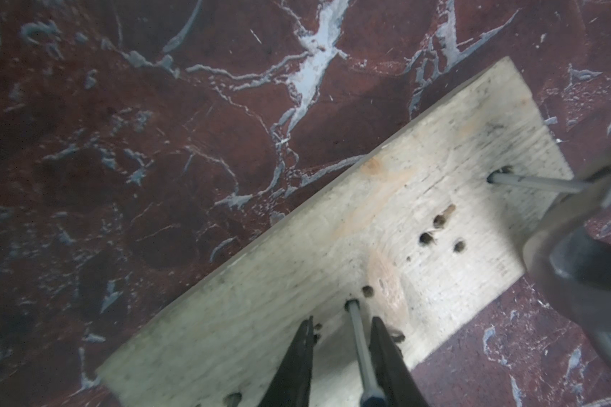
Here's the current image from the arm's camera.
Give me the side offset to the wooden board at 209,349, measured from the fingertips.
Left 5.1 centimetres.

